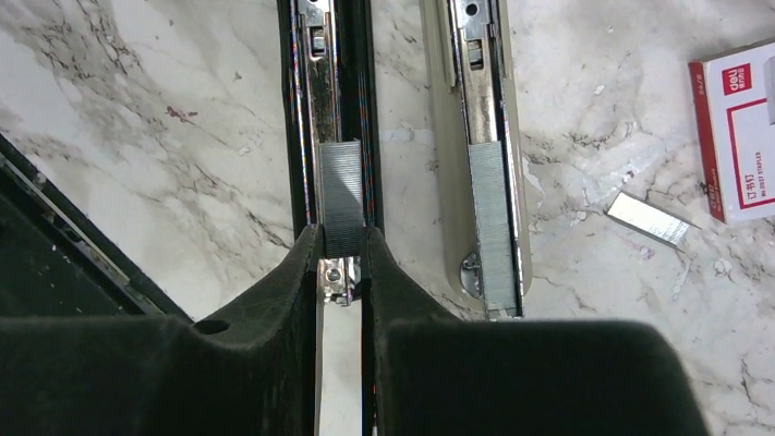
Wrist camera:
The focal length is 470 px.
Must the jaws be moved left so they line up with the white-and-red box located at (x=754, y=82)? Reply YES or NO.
NO
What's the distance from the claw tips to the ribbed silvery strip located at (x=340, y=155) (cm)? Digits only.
2.6
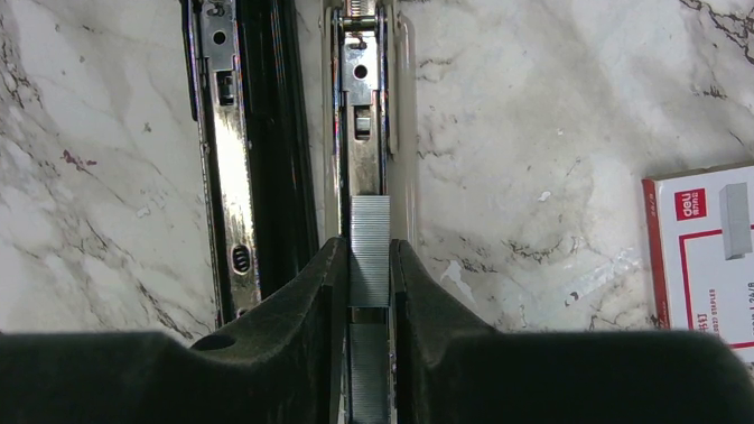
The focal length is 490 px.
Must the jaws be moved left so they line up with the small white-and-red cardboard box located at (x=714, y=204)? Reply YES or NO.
NO
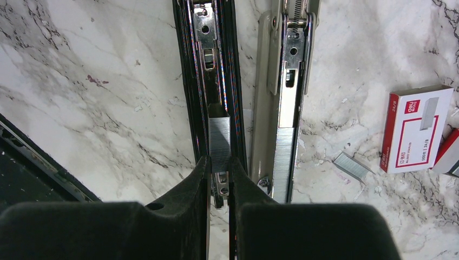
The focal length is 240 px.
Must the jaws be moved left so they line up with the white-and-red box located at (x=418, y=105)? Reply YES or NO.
NO
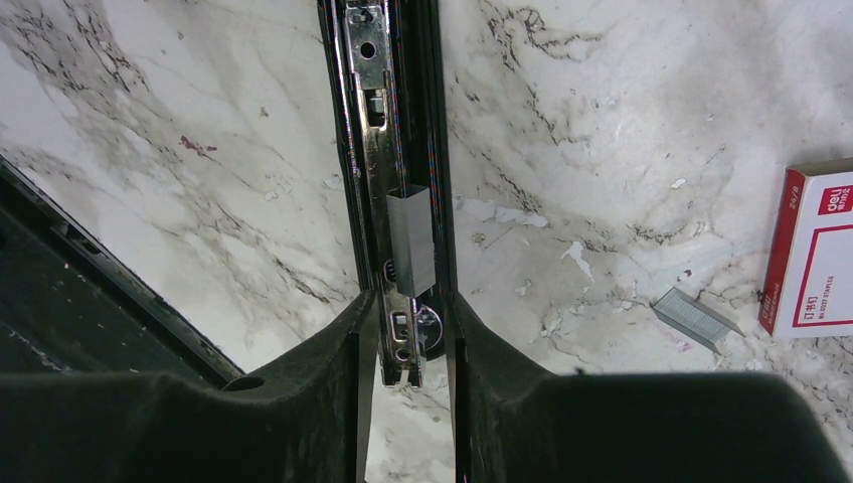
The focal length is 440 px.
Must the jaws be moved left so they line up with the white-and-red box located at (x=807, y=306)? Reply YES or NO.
NO
